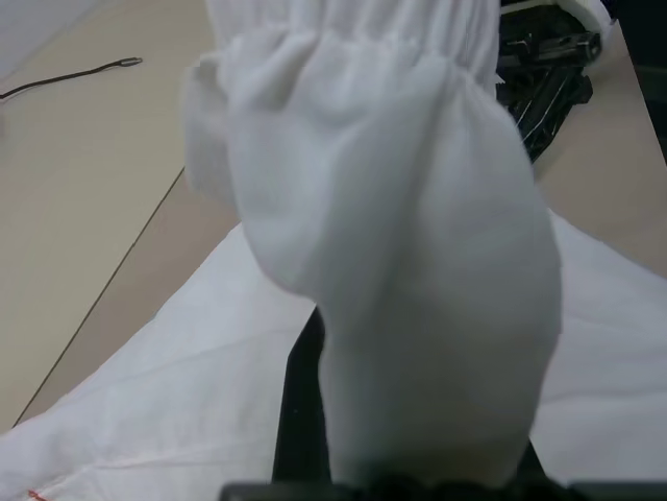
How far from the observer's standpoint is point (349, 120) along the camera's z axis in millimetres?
54

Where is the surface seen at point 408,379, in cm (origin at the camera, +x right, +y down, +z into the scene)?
(1.1, 1.9, 6.2)

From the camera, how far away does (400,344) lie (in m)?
0.059

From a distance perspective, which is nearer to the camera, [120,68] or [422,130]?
[422,130]

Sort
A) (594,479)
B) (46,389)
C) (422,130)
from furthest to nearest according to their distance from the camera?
(46,389)
(594,479)
(422,130)

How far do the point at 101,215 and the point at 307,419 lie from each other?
1.166 ft

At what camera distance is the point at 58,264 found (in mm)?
328

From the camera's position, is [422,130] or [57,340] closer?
[422,130]

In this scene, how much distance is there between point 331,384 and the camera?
0.067m

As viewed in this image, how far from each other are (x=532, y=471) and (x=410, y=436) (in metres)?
0.019

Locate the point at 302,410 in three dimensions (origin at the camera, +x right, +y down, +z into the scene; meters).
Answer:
(-0.005, 0.027, 0.069)

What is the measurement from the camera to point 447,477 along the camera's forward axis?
0.210 feet

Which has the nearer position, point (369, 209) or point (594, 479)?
point (369, 209)

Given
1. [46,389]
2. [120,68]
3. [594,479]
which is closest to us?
[594,479]

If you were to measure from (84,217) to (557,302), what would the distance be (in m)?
0.393

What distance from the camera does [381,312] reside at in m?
0.058

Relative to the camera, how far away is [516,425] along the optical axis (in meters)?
0.067

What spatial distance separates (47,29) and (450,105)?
0.845 metres

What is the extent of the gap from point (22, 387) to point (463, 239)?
0.306 meters

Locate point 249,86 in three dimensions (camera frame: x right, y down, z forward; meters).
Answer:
(-0.011, -0.022, 0.056)

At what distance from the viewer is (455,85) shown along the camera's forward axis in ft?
0.164

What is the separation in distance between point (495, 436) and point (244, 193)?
0.056 m

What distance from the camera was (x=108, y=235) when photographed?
1.106 ft
